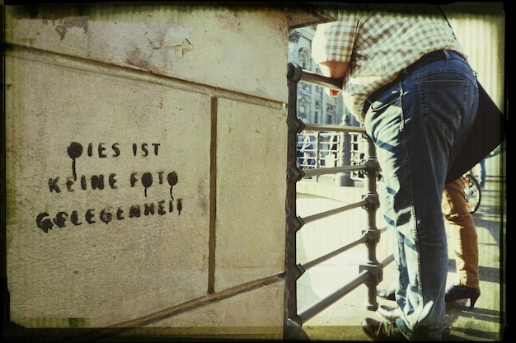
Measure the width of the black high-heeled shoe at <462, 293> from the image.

0.2 ft

